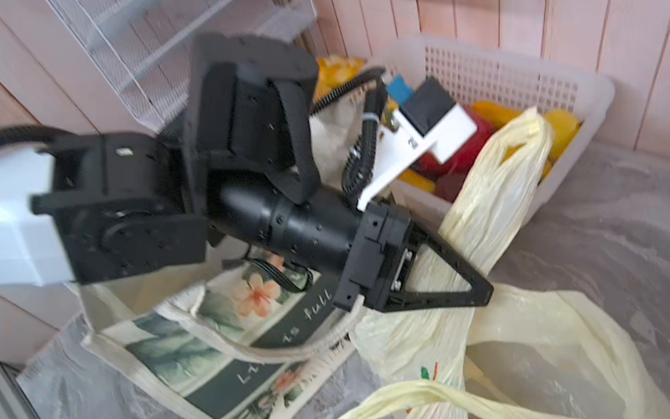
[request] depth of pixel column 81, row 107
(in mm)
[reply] roughly 703 mm
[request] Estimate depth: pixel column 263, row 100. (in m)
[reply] roughly 0.257 m
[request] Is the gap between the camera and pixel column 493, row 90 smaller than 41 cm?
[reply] no
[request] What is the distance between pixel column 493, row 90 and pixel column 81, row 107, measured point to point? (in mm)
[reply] roughly 611 mm
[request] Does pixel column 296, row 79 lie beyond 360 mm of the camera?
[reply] no
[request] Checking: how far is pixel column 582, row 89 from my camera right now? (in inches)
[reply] roughly 21.4 in
